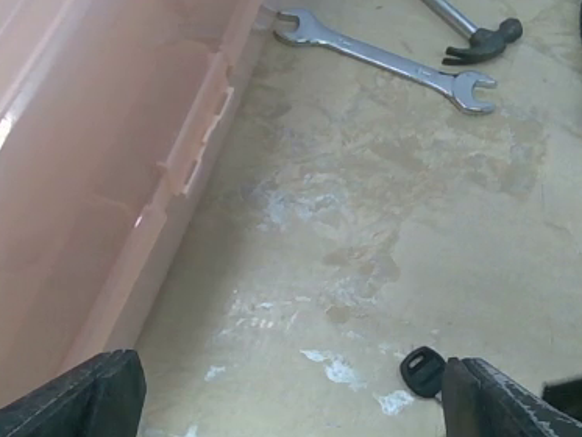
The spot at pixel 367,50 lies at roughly 19.7 inches from the camera.
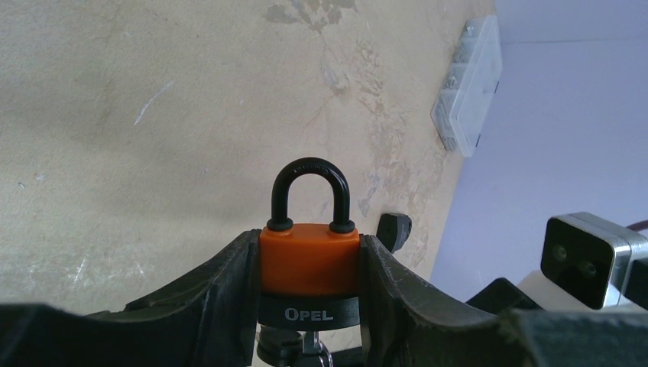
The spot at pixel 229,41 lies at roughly 9.0 inches from the camera.
